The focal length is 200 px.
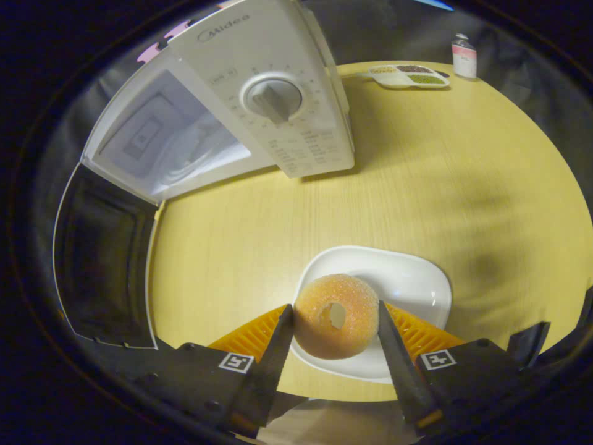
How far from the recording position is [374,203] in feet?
0.622

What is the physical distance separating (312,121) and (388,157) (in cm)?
11.3

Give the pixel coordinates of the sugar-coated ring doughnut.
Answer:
[336, 315]

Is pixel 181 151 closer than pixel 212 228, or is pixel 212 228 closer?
pixel 212 228

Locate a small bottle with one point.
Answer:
(463, 56)

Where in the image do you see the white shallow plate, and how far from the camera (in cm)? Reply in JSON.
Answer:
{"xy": [415, 285], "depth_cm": 14.0}

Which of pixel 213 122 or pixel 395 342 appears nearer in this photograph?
pixel 395 342

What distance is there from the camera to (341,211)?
202 millimetres

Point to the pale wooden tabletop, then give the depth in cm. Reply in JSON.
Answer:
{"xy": [432, 173], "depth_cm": 17.1}

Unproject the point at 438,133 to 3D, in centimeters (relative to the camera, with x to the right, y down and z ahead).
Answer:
(17.8, -13.8, 18.2)

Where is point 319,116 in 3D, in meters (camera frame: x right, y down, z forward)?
(0.014, -0.094, 0.134)

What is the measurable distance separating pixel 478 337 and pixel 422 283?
9.8 cm

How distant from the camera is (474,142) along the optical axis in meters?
0.155

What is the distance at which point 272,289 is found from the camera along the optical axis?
0.667 feet

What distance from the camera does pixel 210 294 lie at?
240 mm

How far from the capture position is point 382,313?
11.3cm

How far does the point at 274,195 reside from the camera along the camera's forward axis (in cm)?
24.9

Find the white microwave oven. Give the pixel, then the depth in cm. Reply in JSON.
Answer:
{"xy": [283, 93], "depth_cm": 10.7}

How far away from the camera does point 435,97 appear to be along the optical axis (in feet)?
0.669

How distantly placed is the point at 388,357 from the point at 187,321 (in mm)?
306

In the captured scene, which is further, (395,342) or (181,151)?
(181,151)

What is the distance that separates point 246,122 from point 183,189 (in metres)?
0.232
